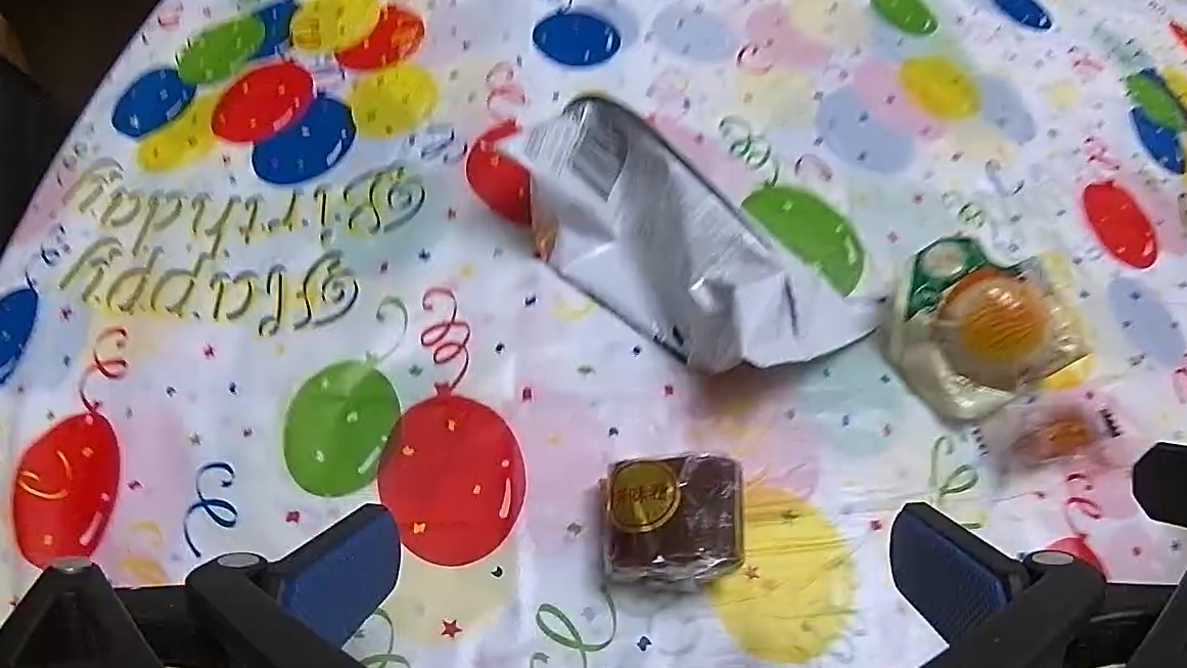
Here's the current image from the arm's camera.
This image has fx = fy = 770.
> Is the brown wrapped cake thinner than 0.7 in in width?
No
> In this wrist-camera shot, is the silver bag at (655, 239) to the right or the left of the small orange-red packet?
Left
> The brown wrapped cake is fixed in place; which horizontal direction should the orange round snack be shifted to reach it?
Left
> is the small orange-red packet down or up from the silver bag at (655, 239) in the photo? one word answer
Down
> Does the orange round snack need to move down or up in the image so that it reaches the small orange-red packet?
Down
